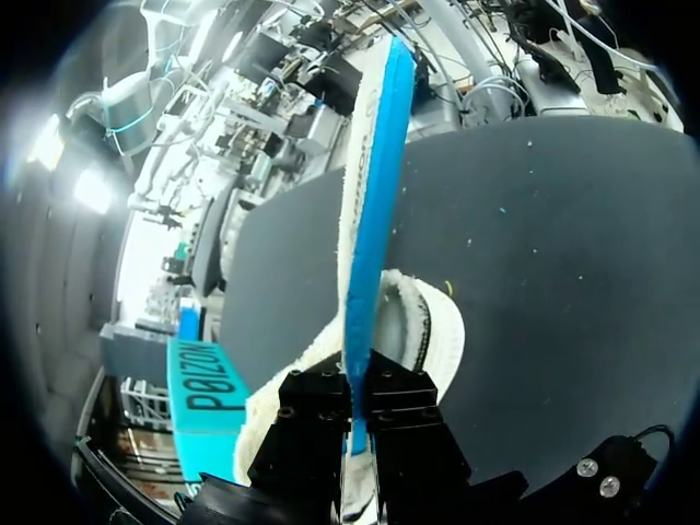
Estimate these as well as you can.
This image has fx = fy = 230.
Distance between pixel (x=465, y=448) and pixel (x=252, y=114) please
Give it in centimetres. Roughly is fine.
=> 228 cm
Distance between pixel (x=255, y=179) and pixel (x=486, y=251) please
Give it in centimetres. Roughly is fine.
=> 320 cm
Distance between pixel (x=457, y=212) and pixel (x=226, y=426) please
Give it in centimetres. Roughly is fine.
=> 37 cm
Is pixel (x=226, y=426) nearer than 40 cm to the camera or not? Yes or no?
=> yes
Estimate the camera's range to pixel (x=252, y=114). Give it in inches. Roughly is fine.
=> 61 in
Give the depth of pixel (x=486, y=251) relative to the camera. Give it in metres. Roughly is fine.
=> 0.14 m
